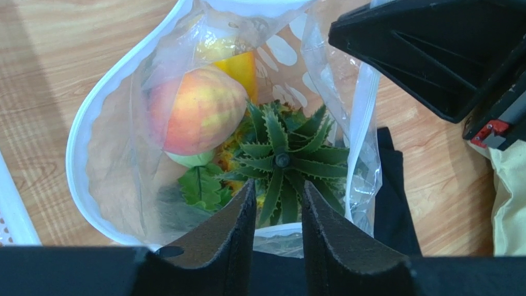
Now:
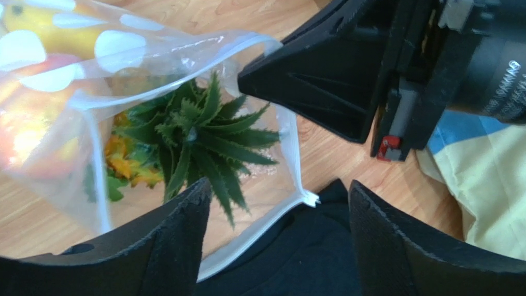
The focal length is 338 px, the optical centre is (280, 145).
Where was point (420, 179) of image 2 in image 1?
[463, 151]
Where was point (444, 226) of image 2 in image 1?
[474, 202]
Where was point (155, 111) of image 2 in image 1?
moved
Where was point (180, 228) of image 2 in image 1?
on the gripper
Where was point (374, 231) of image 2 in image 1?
on the gripper
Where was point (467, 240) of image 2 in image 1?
[495, 217]
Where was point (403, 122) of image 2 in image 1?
moved
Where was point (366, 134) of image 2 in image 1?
moved
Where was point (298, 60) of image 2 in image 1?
moved
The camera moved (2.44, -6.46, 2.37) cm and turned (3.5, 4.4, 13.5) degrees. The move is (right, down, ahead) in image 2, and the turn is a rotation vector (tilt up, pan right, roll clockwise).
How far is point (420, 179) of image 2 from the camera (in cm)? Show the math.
Match in image 1: (463, 151)
Lens distortion: small
Corrected for the turn = (463, 151) rotated by (-3.5, -4.4, -13.5) degrees = (430, 133)
Shift in y = 133 - 179 = -46 px
Pixels from centre = 133 - 145 = -12 px
Depth = (focal length * move down - pixels from centre * move ahead) / shift = (338 * (-6.46) - (-12) * 2.37) / (-46) = (-2183.48 - (-28.44)) / (-46) = -2155.04 / (-46) = 46.8 cm
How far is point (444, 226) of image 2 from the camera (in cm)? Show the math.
Match in image 1: (474, 202)
Lens distortion: small
Corrected for the turn = (474, 202) rotated by (-3.5, -4.4, -13.5) degrees = (452, 178)
Shift in y = 178 - 226 = -48 px
Pixels from centre = 178 - 145 = 33 px
Depth = (focal length * move down - pixels from centre * move ahead) / shift = (338 * (-6.46) - 33 * 2.37) / (-48) = (-2183.48 - 78.21) / (-48) = -2261.69 / (-48) = 47.1 cm
